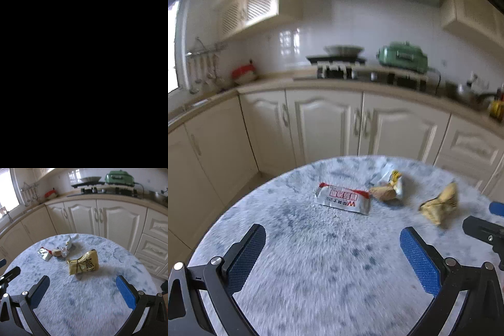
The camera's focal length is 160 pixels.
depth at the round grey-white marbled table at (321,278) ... 15.1 centimeters
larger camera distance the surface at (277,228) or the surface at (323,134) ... the surface at (323,134)
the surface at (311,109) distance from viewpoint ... 82.5 centimeters
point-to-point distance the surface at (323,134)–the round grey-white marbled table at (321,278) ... 80.7 centimeters
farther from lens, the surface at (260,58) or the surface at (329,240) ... the surface at (260,58)
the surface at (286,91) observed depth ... 79.8 centimeters
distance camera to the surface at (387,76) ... 81.7 centimeters
